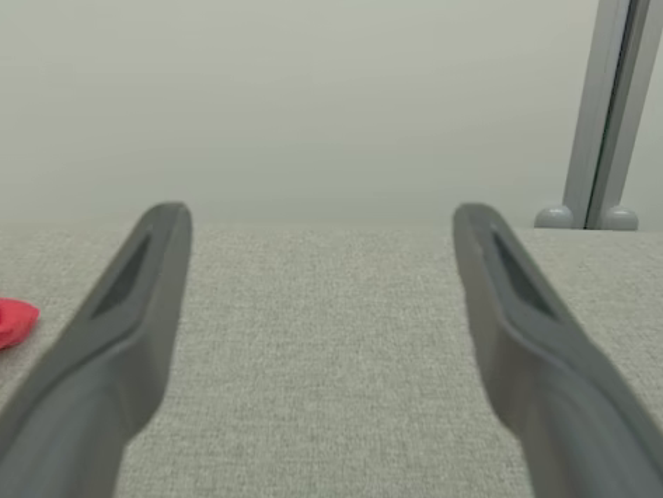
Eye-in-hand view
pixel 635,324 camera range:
0.340 meters
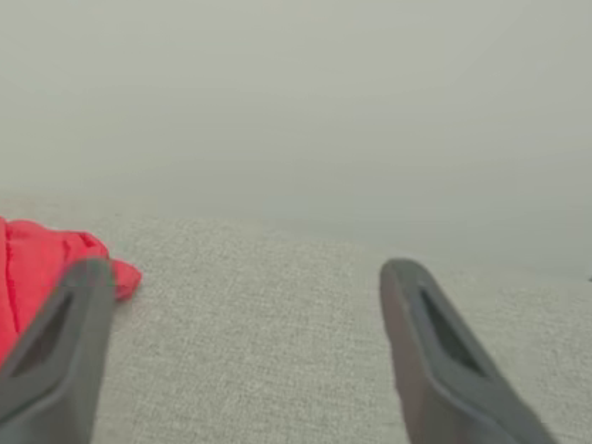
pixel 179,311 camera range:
0.356 meters
